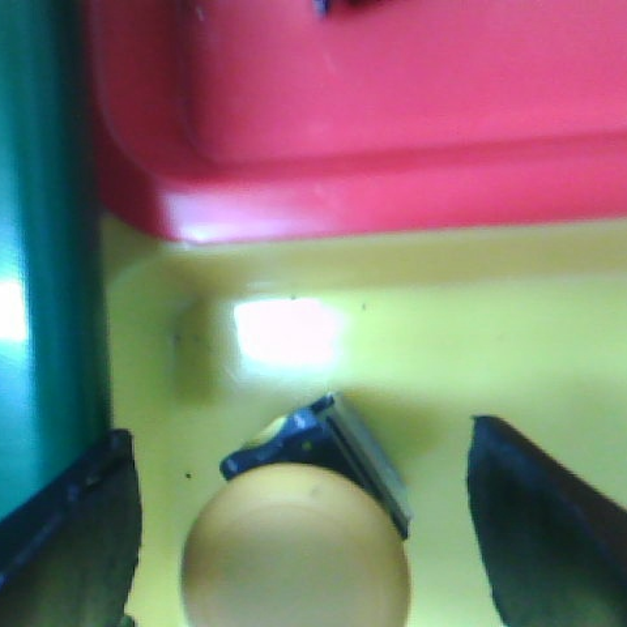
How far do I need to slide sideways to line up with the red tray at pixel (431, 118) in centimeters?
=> right by 3.3
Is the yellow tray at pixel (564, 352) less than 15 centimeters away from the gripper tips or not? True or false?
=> True.
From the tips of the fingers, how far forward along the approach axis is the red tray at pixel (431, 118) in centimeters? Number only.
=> 8.5
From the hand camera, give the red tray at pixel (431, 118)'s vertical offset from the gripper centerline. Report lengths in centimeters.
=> up by 5.5
